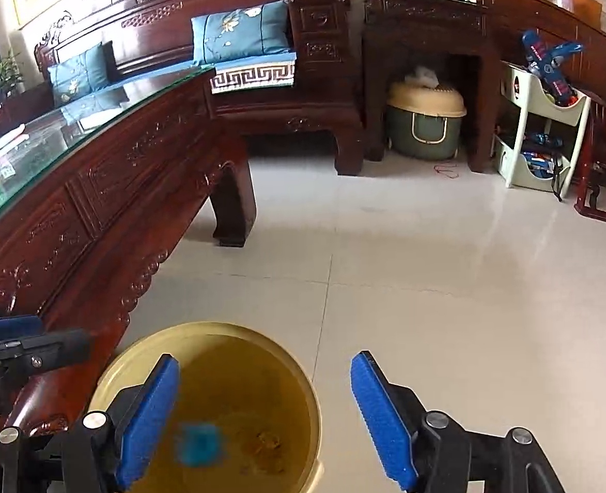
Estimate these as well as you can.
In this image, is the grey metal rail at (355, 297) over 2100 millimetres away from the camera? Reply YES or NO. grey metal rail not visible
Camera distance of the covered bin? roughly 1141 millimetres
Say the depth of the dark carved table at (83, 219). roughly 344 millimetres
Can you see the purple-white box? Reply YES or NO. NO
